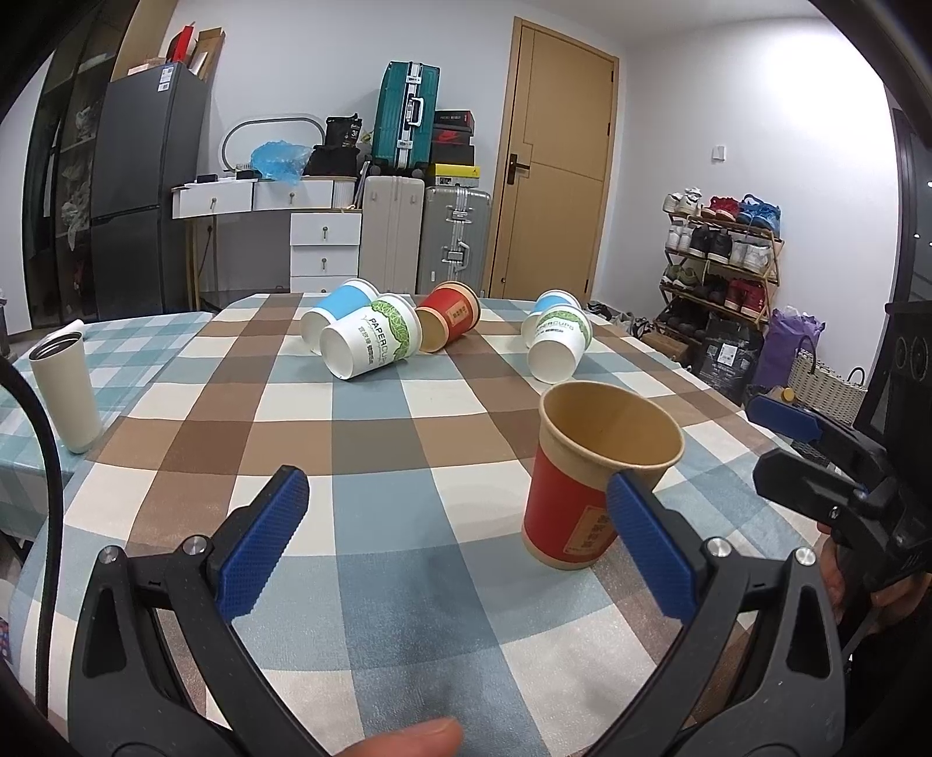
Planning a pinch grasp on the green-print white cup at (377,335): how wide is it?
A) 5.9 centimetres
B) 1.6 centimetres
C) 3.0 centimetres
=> A)
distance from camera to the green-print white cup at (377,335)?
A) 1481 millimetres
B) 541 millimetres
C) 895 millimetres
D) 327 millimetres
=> D)
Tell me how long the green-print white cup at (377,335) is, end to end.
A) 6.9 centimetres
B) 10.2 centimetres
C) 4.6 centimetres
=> B)
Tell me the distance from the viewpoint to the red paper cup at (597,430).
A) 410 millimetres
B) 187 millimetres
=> B)
